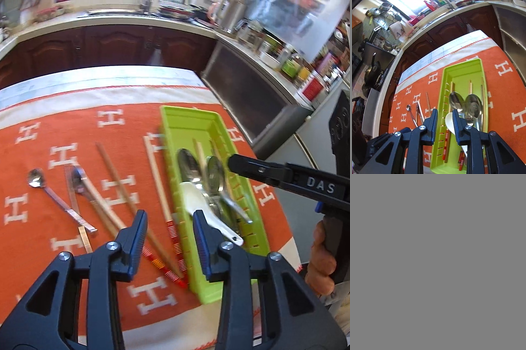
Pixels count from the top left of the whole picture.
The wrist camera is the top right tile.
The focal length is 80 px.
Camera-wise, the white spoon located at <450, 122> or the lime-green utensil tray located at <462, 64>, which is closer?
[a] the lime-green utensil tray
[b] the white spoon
b
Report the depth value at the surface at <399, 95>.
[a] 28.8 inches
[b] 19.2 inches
b
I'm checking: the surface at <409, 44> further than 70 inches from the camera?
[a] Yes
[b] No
b
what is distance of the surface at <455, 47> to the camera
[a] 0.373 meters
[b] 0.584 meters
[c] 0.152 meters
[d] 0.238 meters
a
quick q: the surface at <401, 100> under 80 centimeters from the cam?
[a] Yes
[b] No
a
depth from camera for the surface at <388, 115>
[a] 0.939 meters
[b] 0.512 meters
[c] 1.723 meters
b
